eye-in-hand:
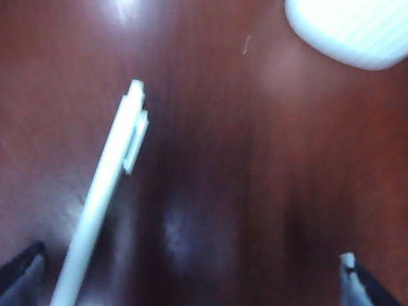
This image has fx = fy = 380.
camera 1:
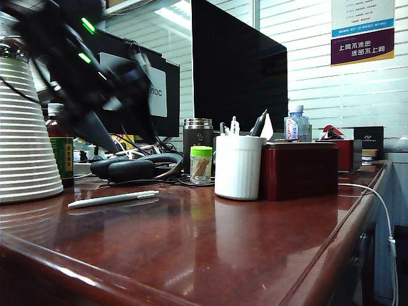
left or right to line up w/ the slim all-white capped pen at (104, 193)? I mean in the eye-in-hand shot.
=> left
